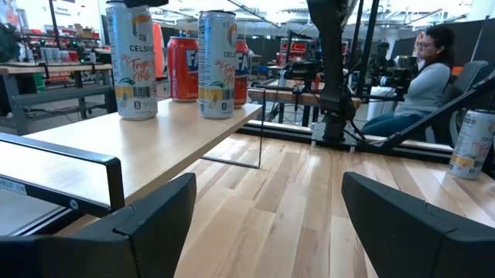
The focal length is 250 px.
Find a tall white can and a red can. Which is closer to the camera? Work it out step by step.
Tall white can: at (475, 139), depth: about 54.5 cm
Red can: at (182, 45), depth: about 46.0 cm
Compare the depths: 46.0 < 54.5
Answer: red can
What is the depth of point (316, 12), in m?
0.561
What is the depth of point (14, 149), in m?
0.246
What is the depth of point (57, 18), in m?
3.821
